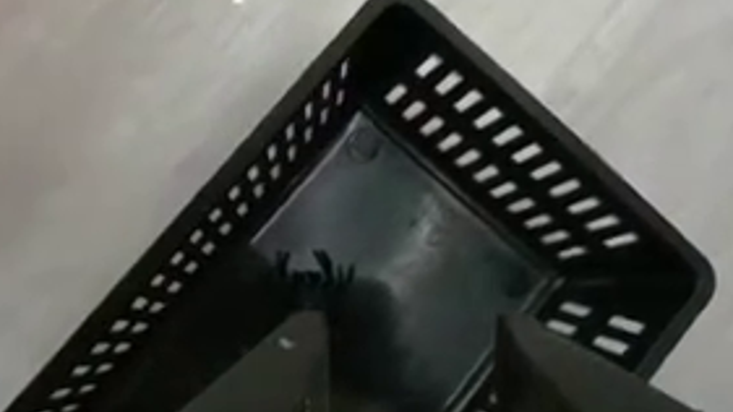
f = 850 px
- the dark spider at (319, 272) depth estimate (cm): 24.8
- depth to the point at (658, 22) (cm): 27.7
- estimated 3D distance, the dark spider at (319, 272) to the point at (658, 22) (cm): 13.7
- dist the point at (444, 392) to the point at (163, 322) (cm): 8.6
